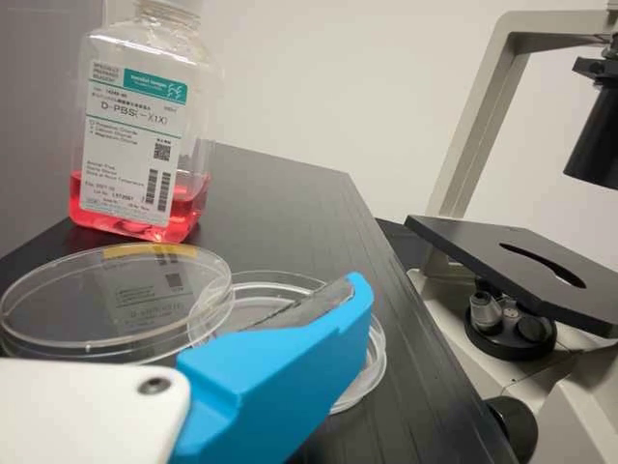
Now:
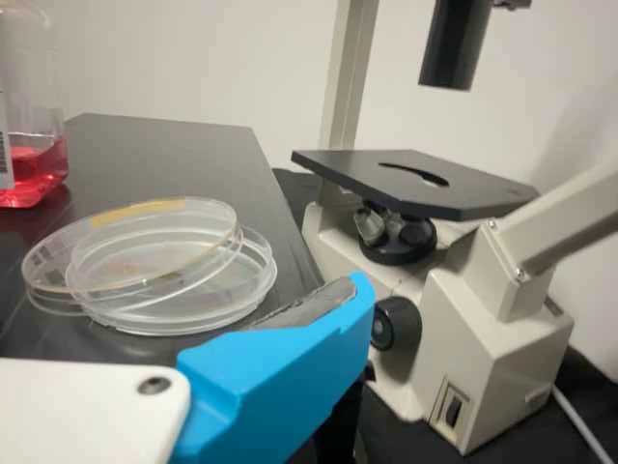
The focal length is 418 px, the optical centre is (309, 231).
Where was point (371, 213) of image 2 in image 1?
[491, 299]
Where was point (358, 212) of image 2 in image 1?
[476, 295]
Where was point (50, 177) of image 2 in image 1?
[194, 215]
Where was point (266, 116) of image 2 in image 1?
[355, 160]
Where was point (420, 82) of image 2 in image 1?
[566, 172]
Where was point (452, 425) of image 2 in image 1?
out of view
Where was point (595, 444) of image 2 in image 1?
out of view
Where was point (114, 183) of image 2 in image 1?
[241, 225]
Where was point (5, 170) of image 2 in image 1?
[163, 209]
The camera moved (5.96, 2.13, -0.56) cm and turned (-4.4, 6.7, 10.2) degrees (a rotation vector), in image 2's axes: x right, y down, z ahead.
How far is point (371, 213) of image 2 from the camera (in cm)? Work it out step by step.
Match in image 1: (491, 299)
Lens distortion: small
Without the rotation = (491, 299) rotated by (4.4, -6.7, -10.2) degrees = (440, 237)
Shift in x = 440 − 371 = 69 px
Pixels from centre = 440 − 309 = 131 px
Depth = (focal length × move right − pixels from centre × move ahead) / shift = (418 × 5.96 − 131 × (-0.56)) / 69 = (2491.28 − (-73.36)) / 69 = 2564.64 / 69 = 37.2 cm
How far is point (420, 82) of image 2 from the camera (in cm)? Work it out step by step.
Match in image 1: (566, 172)
Lens distortion: small
Without the rotation = (566, 172) rotated by (4.4, -6.7, -10.2) degrees = (491, 105)
Shift in x = 491 − 420 = 71 px
Pixels from centre = 491 − 309 = 182 px
Depth = (focal length × move right − pixels from centre × move ahead) / shift = (418 × 5.96 − 182 × (-0.56)) / 71 = (2491.28 − (-101.92)) / 71 = 2593.2 / 71 = 36.5 cm
